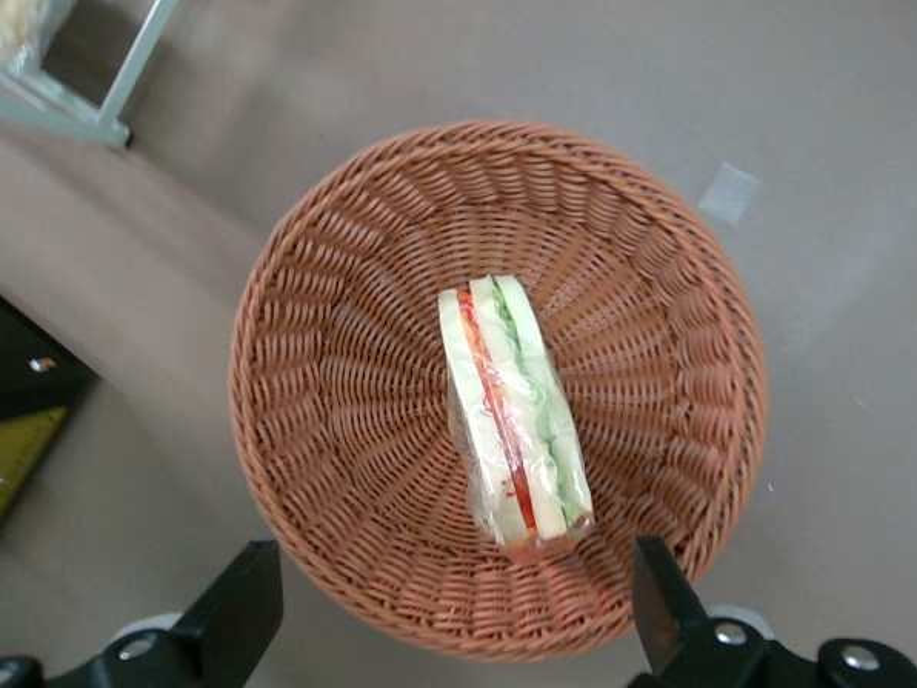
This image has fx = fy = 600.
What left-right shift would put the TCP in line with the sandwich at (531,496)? Right by 2.7 cm.
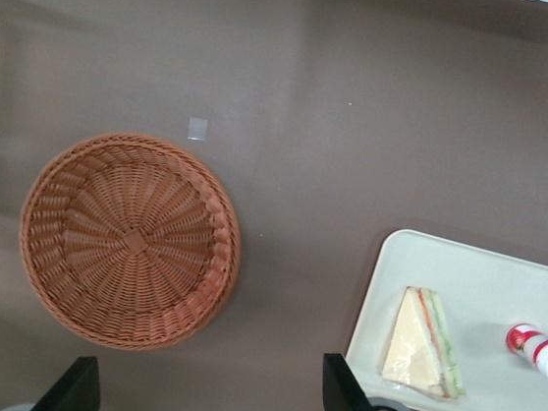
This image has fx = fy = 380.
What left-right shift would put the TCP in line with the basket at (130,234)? Left by 13.8 cm.
